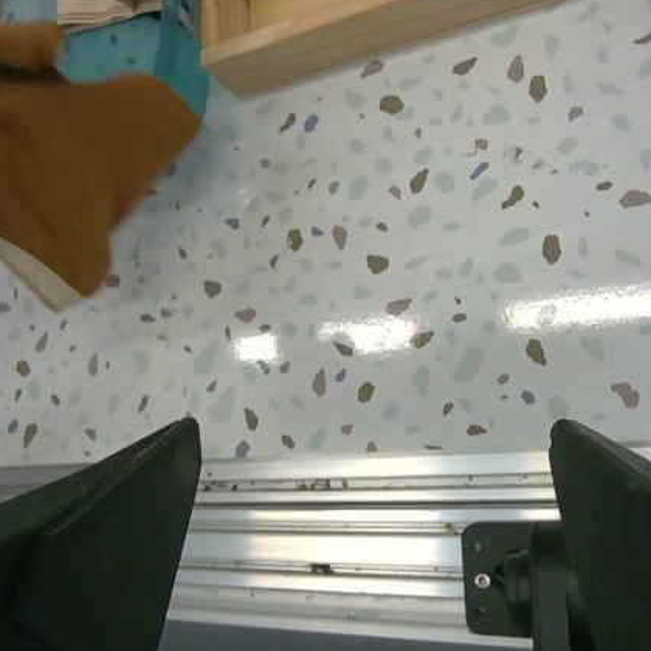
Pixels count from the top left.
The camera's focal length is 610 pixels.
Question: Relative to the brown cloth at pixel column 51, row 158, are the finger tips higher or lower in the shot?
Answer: In the shot, the finger tips appear lower than the brown cloth at pixel column 51, row 158.

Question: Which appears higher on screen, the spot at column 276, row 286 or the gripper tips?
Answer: In the frame, the spot at column 276, row 286 appears higher than the gripper tips.

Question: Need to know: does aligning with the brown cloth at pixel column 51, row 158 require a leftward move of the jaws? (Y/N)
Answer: Y

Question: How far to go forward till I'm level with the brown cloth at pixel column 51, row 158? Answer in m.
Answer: Around 0.265 m to go.

